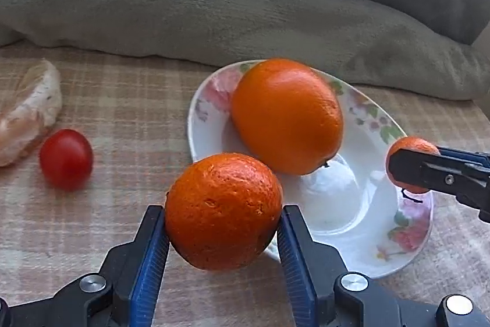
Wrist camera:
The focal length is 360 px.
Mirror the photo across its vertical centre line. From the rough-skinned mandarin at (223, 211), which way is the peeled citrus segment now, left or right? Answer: right
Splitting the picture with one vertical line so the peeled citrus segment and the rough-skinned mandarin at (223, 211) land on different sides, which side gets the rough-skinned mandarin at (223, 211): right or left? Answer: right
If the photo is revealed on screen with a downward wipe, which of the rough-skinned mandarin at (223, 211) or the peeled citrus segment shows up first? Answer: the peeled citrus segment
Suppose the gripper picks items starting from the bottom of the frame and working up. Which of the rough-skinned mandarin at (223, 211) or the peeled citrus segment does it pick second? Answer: the peeled citrus segment
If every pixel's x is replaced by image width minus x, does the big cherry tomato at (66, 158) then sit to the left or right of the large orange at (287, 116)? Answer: right
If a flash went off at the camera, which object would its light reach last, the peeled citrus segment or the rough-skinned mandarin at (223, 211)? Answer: the peeled citrus segment
